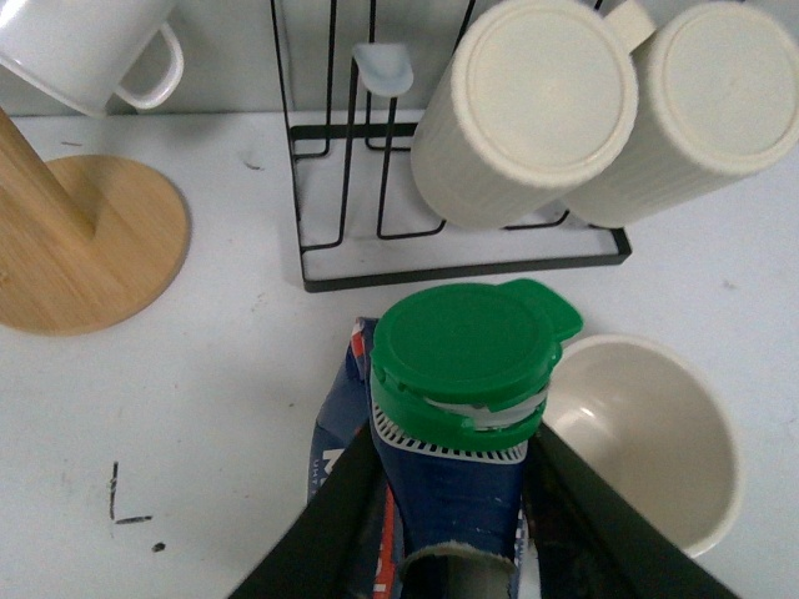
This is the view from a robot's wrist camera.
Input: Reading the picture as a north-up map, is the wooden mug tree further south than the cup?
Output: Yes.
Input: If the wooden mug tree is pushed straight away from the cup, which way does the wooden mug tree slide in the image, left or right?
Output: Left.
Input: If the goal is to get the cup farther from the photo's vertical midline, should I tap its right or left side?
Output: Left.
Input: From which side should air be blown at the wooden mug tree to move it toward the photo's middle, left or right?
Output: Left.
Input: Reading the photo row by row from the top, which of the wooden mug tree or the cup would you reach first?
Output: The cup.
